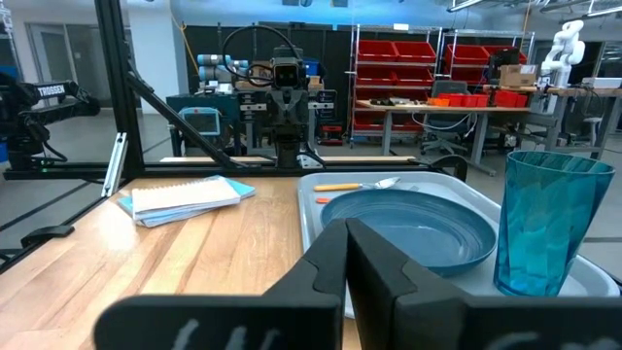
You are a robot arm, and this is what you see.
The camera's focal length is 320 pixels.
(1) Give me the range from the camera to the spot at [461, 85]. A rough figure will do. Answer in a sentence.
Solution: From where the picture was taken, the spot at [461, 85] is about 3.5 m away.
(2) Give me the range from the camera to the spot at [554, 150]. A rough figure will do. Answer in a sentence.
Solution: From where the picture was taken, the spot at [554, 150] is about 3.1 m away.
(3) Give me the range from the camera to the spot at [52, 247]. A rough figure will do. Answer in a sentence.
Solution: From where the picture was taken, the spot at [52, 247] is about 0.4 m away.
